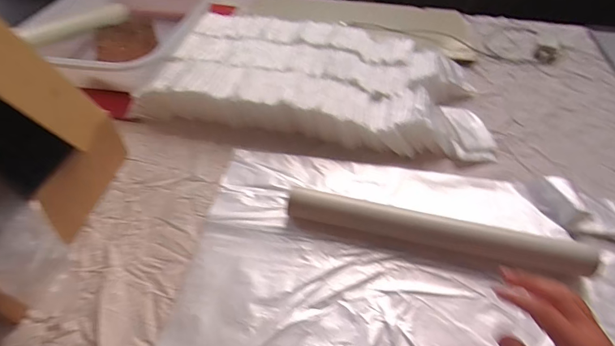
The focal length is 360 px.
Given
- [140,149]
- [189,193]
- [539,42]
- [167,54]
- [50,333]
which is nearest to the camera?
[50,333]

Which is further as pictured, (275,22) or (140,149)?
(275,22)

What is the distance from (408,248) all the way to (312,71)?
33.0 cm

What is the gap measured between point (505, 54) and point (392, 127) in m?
0.402

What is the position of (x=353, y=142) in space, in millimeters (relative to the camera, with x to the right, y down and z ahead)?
(72, -48, 562)

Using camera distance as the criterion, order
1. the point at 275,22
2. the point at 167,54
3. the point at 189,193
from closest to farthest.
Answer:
1. the point at 189,193
2. the point at 167,54
3. the point at 275,22

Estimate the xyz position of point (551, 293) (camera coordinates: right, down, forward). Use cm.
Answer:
(21.5, 10.5, 31.4)

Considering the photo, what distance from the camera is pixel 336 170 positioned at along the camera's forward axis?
0.524 meters

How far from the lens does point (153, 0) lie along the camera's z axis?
0.773m

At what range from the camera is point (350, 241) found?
444mm

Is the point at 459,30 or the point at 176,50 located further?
the point at 459,30

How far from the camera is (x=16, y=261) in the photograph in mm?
329

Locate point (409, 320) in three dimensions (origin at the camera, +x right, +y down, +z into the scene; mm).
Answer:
(109, 158, 384)

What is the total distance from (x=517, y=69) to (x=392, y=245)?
50.7cm

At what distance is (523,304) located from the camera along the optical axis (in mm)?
303

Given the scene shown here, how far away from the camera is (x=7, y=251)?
1.083 feet

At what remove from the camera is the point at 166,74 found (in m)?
0.581

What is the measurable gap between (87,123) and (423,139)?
45.8 centimetres

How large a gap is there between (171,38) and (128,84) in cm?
12.3

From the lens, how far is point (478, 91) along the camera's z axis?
662 mm

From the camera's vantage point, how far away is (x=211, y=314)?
387 millimetres

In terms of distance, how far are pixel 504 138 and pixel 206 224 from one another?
48.5 cm

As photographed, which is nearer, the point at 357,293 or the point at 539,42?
the point at 357,293
